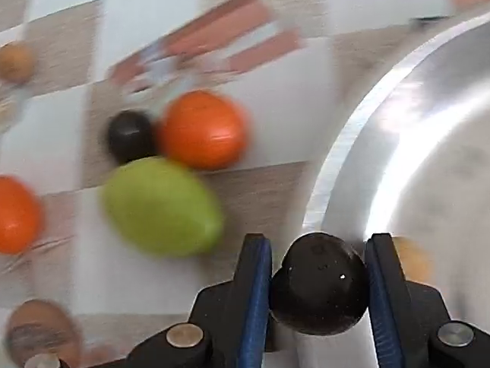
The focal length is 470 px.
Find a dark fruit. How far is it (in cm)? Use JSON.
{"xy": [320, 287], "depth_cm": 11.0}
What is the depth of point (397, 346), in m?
0.082
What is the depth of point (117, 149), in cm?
19.3
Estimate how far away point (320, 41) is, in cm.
22.1
